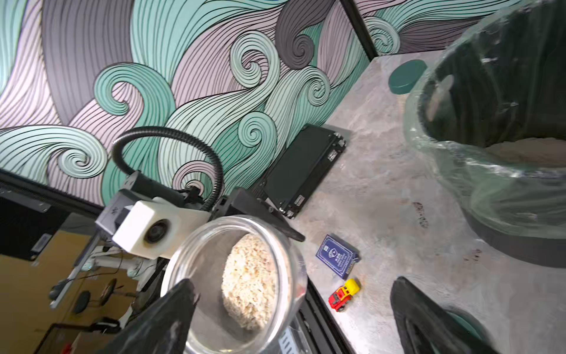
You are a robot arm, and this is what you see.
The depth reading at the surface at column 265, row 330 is 12.5 cm.
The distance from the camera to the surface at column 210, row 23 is 56.2 cm.
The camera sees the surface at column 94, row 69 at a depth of 50.4 cm.
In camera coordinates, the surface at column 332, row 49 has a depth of 73.7 cm.
